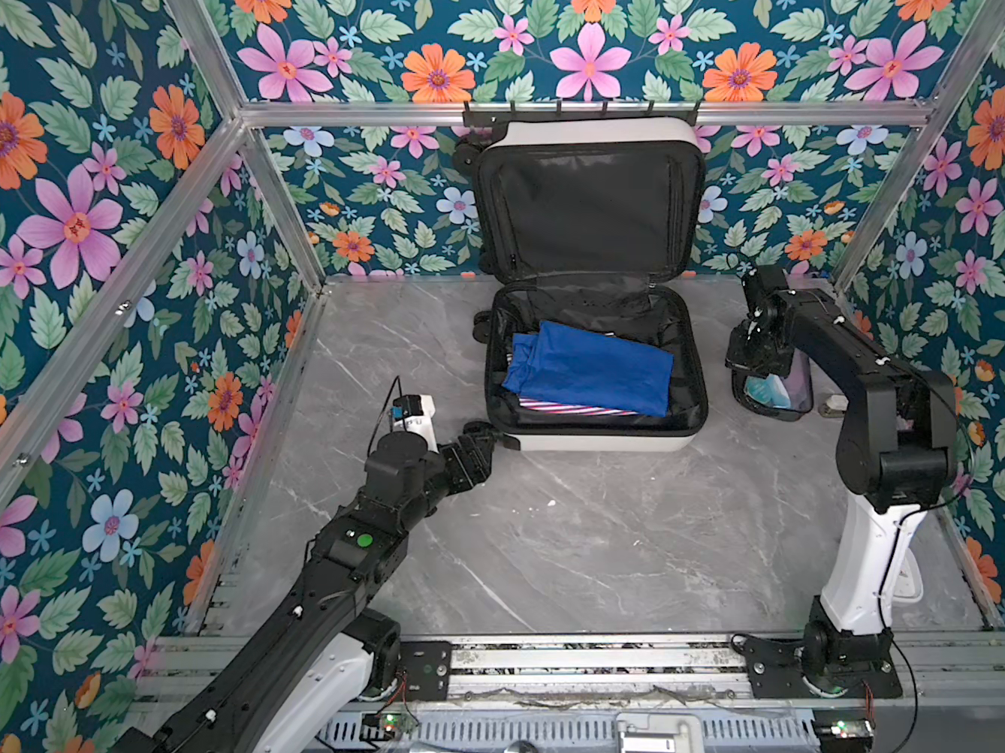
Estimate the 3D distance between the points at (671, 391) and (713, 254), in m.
0.398
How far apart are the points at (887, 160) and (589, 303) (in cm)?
62.0
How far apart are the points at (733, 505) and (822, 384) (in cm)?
32.5
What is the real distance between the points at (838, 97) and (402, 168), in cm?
78.6
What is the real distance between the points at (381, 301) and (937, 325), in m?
1.069
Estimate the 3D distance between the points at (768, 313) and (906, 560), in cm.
43.8
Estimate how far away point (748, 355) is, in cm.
88.7
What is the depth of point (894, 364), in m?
0.584
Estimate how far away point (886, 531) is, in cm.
57.8
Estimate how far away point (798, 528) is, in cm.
87.7
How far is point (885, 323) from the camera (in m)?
1.115
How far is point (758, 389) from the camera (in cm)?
100.0
